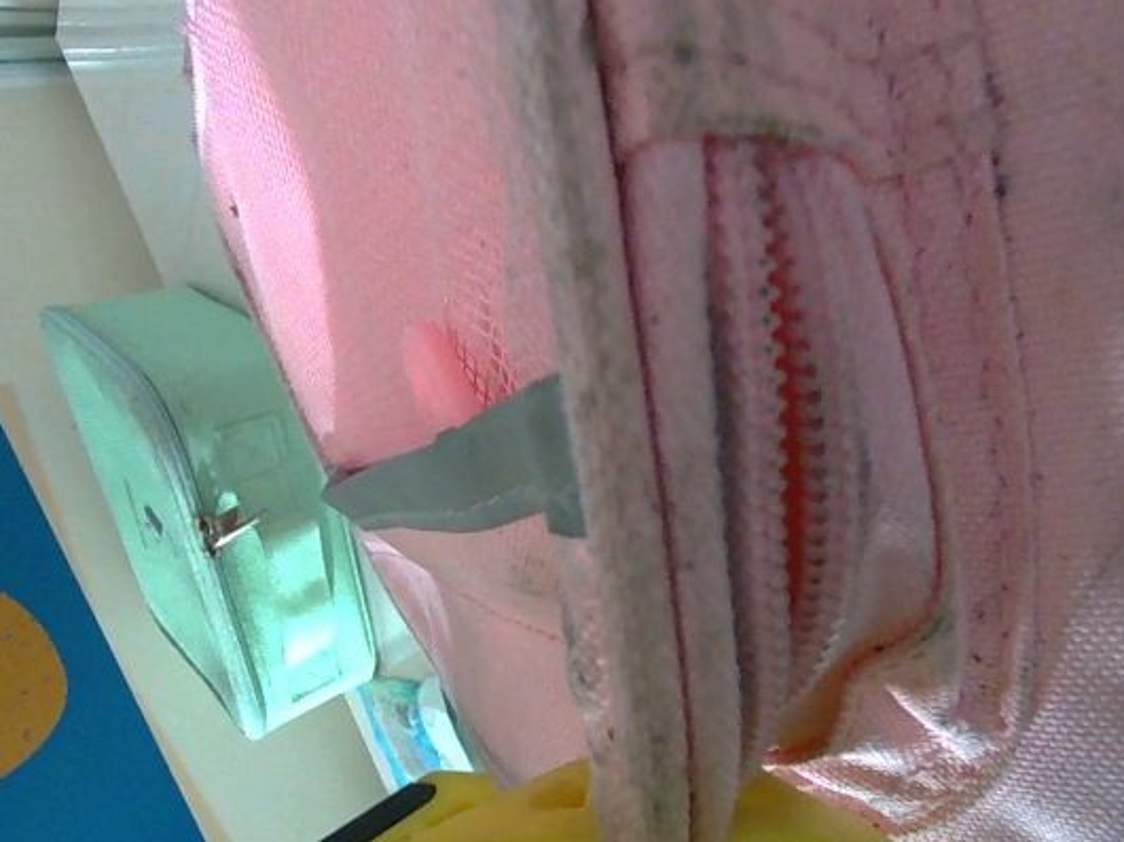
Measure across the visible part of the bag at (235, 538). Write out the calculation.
True size ≈ 28.1 cm
Endpoints: (130, 299), (310, 708)
Apparent size = √((310 − 130)² + (708 − 299)²) = 447 px
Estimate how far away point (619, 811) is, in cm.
6.6
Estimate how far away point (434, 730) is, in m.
0.50
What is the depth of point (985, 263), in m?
0.08
